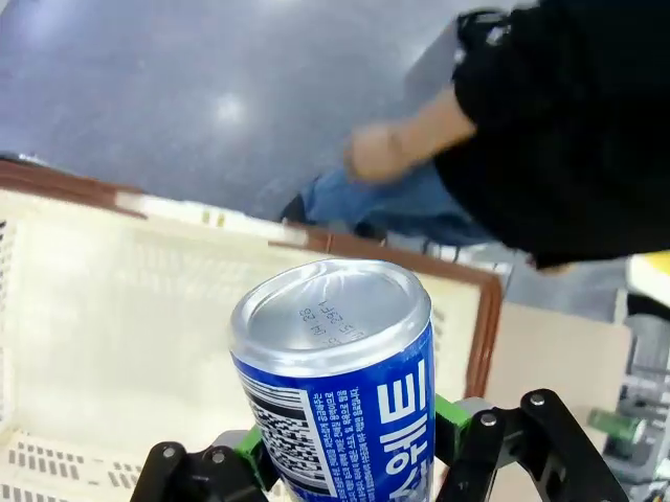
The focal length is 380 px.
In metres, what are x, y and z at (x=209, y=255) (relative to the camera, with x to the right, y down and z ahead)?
(-0.117, -0.004, 0.363)

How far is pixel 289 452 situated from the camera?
0.10 m

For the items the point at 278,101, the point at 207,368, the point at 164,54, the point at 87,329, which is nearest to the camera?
the point at 87,329

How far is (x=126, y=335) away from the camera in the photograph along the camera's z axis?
32.8 cm

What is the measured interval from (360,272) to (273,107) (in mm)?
1209

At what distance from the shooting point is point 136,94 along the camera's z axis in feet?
3.25

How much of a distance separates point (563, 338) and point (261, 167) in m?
0.98

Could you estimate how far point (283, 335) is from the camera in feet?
0.29

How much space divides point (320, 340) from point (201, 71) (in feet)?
4.05

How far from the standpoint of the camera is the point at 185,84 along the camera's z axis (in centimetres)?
105.4

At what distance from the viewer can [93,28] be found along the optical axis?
893mm

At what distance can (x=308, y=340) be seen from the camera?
8.7 centimetres

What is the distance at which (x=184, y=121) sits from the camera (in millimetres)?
1067

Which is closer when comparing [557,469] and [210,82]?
[557,469]

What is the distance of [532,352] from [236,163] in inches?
38.49

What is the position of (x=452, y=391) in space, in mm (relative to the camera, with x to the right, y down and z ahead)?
(92, 98, 261)

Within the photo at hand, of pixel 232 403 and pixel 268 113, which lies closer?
pixel 232 403

